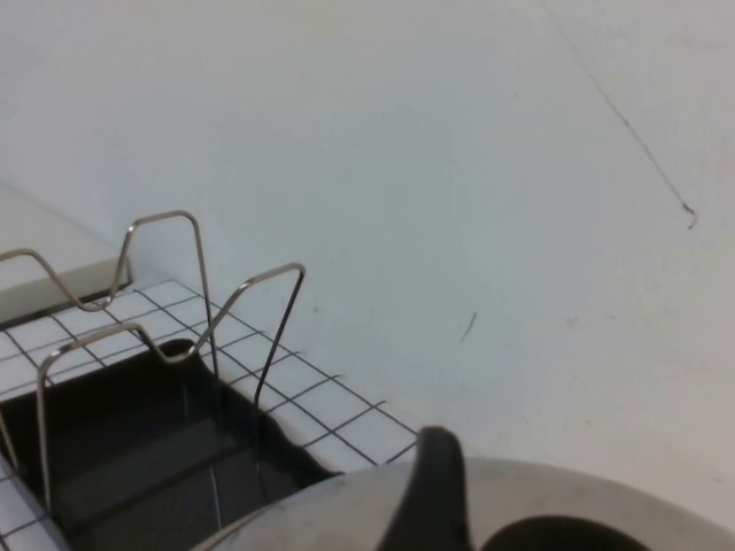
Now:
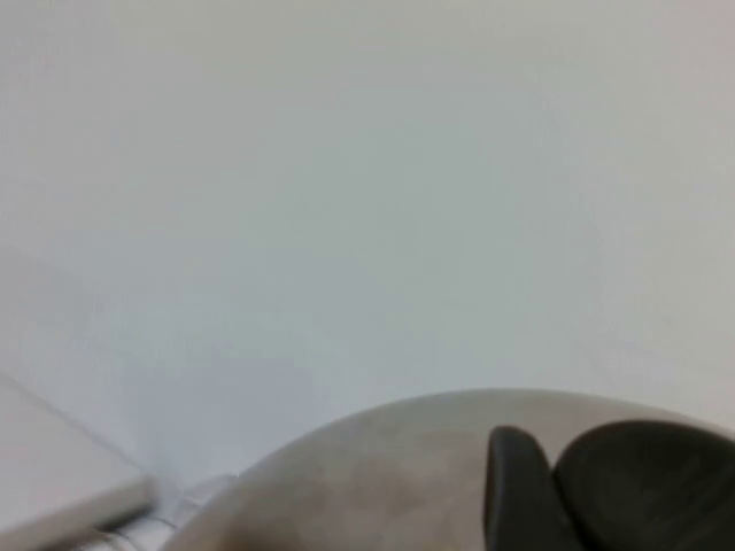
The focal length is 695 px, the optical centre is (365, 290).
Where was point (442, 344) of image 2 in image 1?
[405, 46]
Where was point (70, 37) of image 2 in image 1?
out of view
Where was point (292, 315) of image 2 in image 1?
[247, 39]
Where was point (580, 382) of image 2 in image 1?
[552, 64]
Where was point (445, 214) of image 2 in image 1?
out of view
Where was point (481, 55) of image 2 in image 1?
out of view
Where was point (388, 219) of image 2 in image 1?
out of view
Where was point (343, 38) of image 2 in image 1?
out of view
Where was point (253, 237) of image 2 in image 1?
out of view
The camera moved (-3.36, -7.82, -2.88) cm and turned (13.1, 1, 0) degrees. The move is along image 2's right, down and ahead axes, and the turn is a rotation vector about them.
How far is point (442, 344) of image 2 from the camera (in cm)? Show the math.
In image 1: (405, 46)
Lens distortion: small
Corrected for the turn = (405, 46) rotated by (-13.1, -1, 0) degrees = (391, 214)
Shift in y = 214 - 344 = -130 px
Pixels from centre = 214 - 290 = -76 px
Depth = (focal length * move down - pixels from centre * move ahead) / shift = (695 * (-7.82) - (-76) * (-2.88)) / (-130) = (-5434.9 - 218.88) / (-130) = -5653.78 / (-130) = 43.5 cm
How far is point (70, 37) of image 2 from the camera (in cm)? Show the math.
In image 1: out of view, so can't triangulate
Depth: about 64.5 cm
